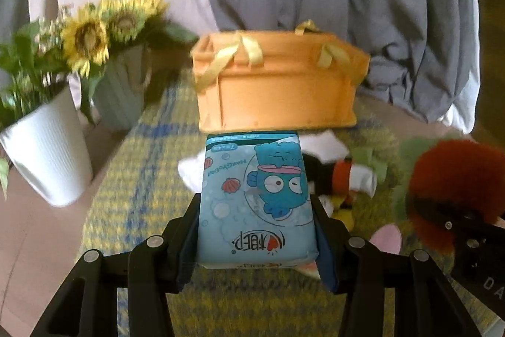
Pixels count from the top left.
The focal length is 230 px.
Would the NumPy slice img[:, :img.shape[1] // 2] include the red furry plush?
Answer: No.
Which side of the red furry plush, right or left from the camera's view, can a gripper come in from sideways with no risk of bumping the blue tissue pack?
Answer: Right.
